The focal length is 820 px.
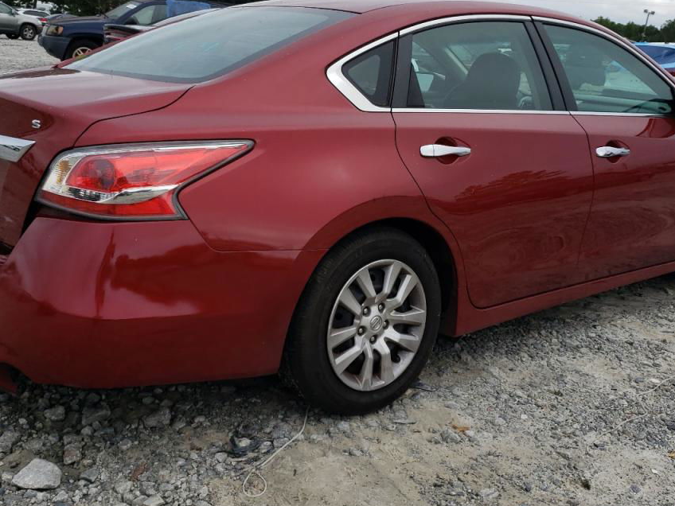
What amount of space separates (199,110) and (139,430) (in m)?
1.16

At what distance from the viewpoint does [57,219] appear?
237cm

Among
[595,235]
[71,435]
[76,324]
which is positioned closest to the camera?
[76,324]

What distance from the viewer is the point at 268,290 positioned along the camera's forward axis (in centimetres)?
259

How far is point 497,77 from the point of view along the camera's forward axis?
3.39 metres

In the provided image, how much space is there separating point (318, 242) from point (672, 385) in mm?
1847

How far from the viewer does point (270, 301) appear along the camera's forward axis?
2.61 metres

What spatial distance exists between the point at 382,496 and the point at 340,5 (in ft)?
6.33

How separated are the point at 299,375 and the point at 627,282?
2026mm

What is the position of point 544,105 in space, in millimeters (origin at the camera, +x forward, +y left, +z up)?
(3517, -894, 637)

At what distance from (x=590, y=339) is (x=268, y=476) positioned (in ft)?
6.55

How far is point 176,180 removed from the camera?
2386mm

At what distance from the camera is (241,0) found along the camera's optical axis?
6601 centimetres

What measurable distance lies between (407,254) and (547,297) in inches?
38.5

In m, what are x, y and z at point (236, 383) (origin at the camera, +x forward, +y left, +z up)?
(3.27, 0.40, -0.51)

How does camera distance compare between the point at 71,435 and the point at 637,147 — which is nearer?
the point at 71,435

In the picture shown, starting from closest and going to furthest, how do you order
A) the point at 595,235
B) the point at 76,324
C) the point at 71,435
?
1. the point at 76,324
2. the point at 71,435
3. the point at 595,235

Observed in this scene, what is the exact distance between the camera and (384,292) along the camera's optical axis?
2.93 metres

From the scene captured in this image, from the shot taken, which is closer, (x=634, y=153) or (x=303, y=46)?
(x=303, y=46)

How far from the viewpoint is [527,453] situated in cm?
292

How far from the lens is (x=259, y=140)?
254 cm

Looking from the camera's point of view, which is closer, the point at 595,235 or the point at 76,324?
the point at 76,324

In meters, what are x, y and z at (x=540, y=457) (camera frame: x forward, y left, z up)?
(2.90, -0.70, -0.71)
